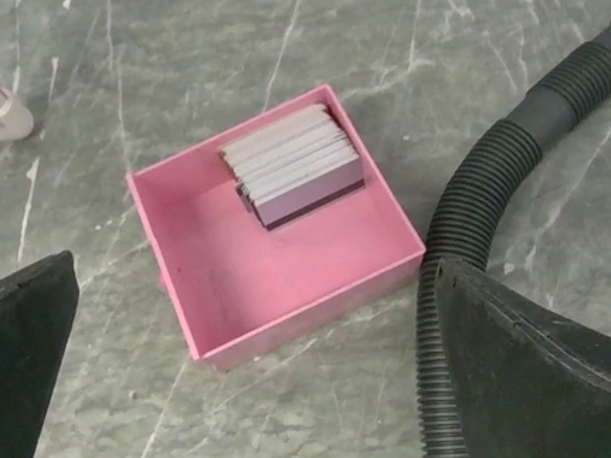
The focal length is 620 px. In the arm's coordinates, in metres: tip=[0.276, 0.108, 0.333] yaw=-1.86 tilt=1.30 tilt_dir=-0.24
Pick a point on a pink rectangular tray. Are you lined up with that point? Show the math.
Pink rectangular tray: pixel (257, 282)
Spot straight below the gripper: (350, 403)
Error right in the picture ≈ -0.068 m
Error up in the picture ≈ 0.090 m
Picture right, in the arm's axes = (cos(yaw), sin(yaw)) = (cos(-1.86), sin(-1.86)) = (-0.285, -0.958)
Picture up, in the arm's axes = (-sin(yaw), cos(yaw)) = (0.958, -0.285)
Move = error right × picture right + error up × picture up = -0.068 × (-0.285, -0.958) + 0.090 × (0.958, -0.285) = (0.106, 0.039) m
Target = tip + move = (0.276, 0.108) + (0.106, 0.039) = (0.382, 0.147) m
Length of the move = √(0.106² + 0.039²) = 0.113 m
Lined up (within 0.02 m)? 0.113 ≥ 0.02, so no
